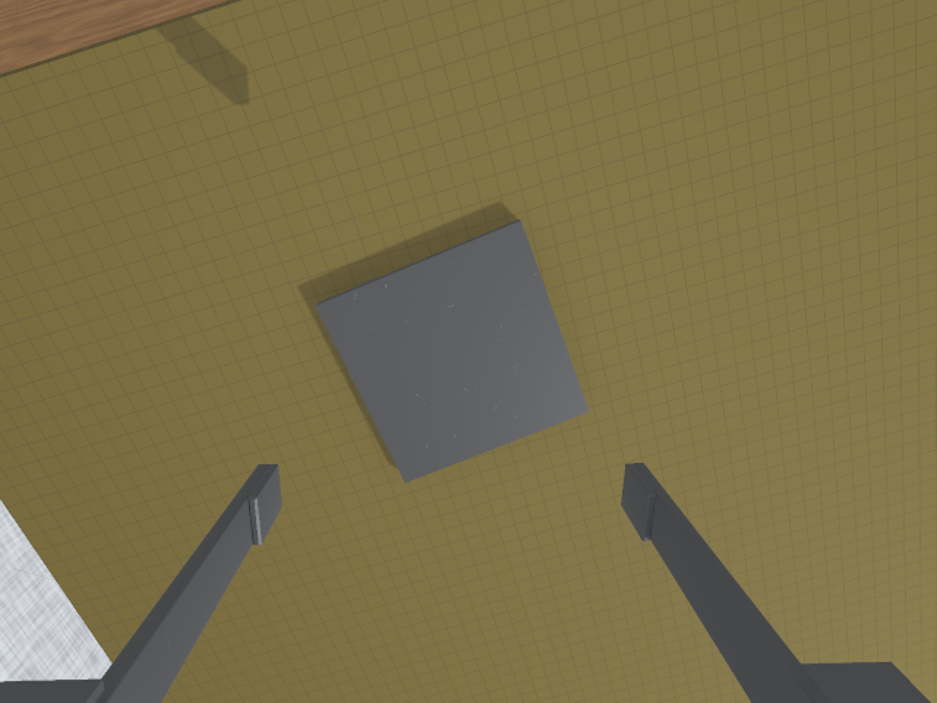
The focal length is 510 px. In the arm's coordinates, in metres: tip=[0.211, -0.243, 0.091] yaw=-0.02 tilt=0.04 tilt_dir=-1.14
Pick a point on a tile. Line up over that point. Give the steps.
Tile: pixel (457, 352)
Going straight down, the gripper lands at: (446, 357)
Error right in the picture: about 0.005 m
Error up in the picture: about 0.003 m
Picture right, in the arm's axes = (cos(yaw), sin(yaw)) = (cos(-0.02), sin(-0.02)) = (1.000, -0.020)
Picture up, in the arm's axes = (-sin(yaw), cos(yaw)) = (0.020, 1.000)
Move = error right * picture right + error up * picture up = 0.005 * (1.000, -0.020) + 0.003 * (0.020, 1.000) = (0.005, 0.003) m
Goal = tip + move = (0.211, -0.243) + (0.005, 0.003) = (0.216, -0.240) m
Distance to move = sqrt(0.005^2 + 0.003^2) = 0.006 m
Lined up before the move (within 0.02 m)? 0.006 < 0.02, so yes
